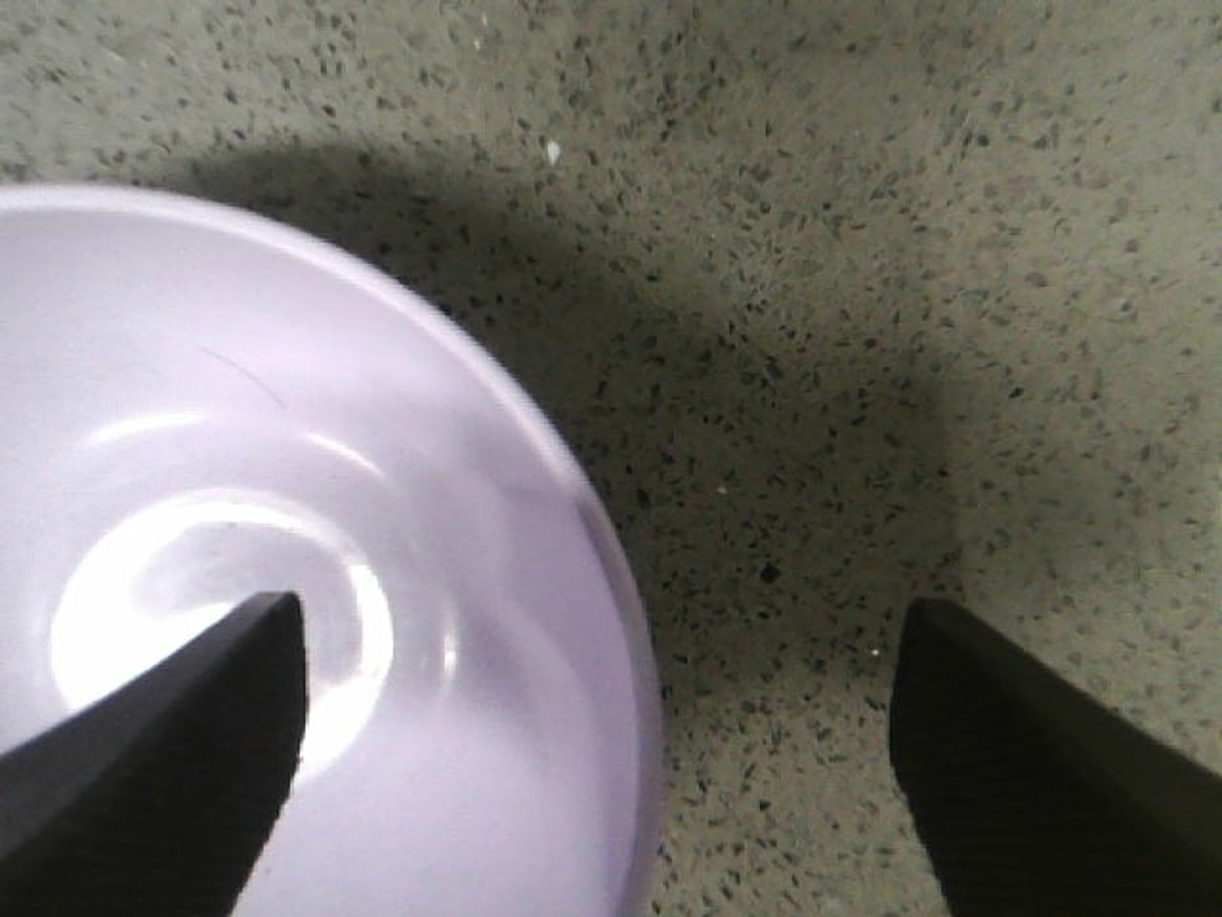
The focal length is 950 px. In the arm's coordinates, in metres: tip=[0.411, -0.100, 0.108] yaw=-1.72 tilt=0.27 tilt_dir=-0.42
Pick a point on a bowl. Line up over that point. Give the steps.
Bowl: pixel (243, 415)
Spot straight below the gripper: (610, 668)
Error right in the image ≈ -0.054 m
Error up in the image ≈ 0.028 m
Image right, in the arm's axes = (cos(yaw), sin(yaw)) = (cos(-1.72), sin(-1.72)) = (-0.149, -0.989)
Image up, in the arm's axes = (-sin(yaw), cos(yaw)) = (0.989, -0.149)
Move = error right × image right + error up × image up = -0.054 × (-0.149, -0.989) + 0.028 × (0.989, -0.149) = (0.036, 0.049) m
Goal = tip + move = (0.411, -0.100) + (0.036, 0.049) = (0.447, -0.051) m
Length of the move = √(0.036² + 0.049²) = 0.061 m
Lined up before the move (within 0.02 m)? 0.061 ≥ 0.02, so no
